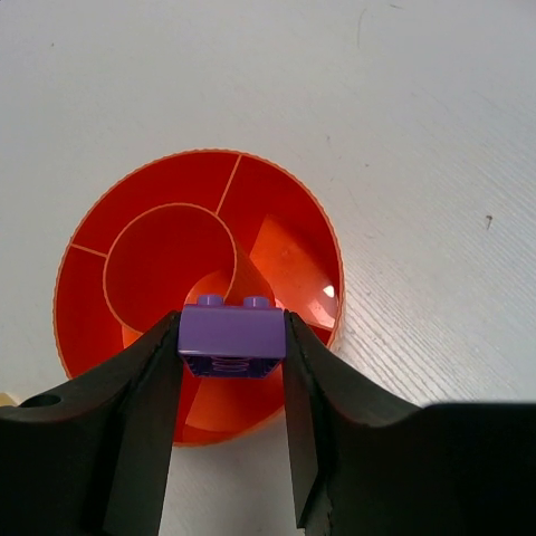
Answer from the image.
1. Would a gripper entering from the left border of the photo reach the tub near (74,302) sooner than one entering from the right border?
Yes.
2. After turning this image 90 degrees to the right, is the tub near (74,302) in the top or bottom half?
Top.
